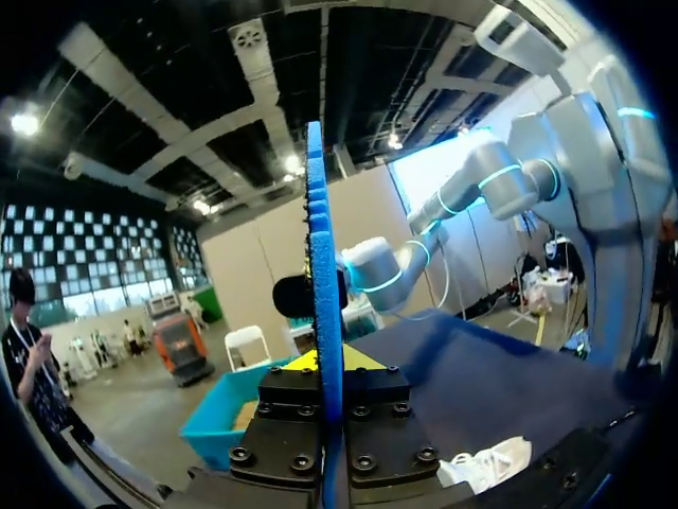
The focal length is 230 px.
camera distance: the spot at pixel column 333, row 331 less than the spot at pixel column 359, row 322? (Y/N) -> Y.
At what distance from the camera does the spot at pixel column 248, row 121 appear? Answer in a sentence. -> The camera is 4.27 m from the spot at pixel column 248, row 121.
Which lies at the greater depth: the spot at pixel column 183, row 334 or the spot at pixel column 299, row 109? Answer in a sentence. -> It's the spot at pixel column 299, row 109.
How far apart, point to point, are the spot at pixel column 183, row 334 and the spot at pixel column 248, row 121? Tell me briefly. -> About 4.71 m apart.
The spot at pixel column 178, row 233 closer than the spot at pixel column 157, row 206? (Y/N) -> N.
